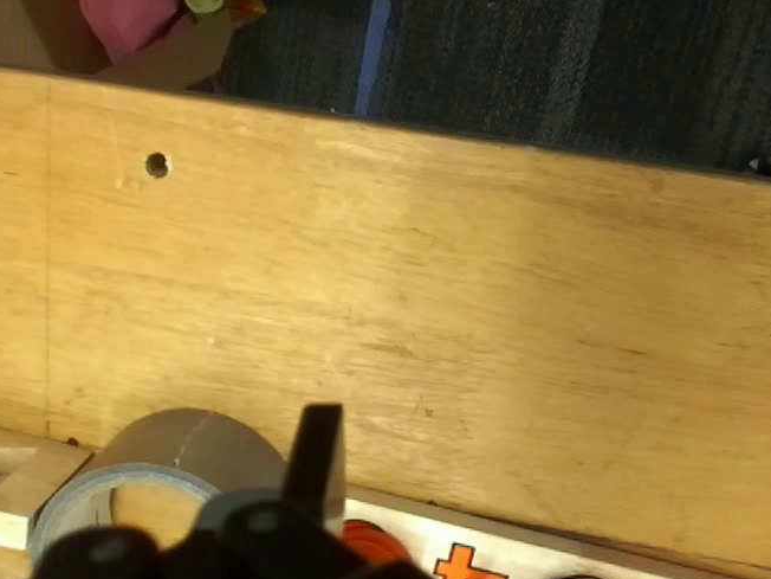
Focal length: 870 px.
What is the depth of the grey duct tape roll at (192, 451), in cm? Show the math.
Real size: about 7.8 cm
Edge pixels: (48, 499), (262, 437)
Size in the image = sqrt((262 - 48)^2 + (499 - 437)^2) = 223 px
Distance from the camera = focal length * real size / size in the image = 870 * 7.8 / 223 = 30.4 cm
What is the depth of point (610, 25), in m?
1.124
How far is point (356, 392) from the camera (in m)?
0.331
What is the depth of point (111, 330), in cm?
33.4
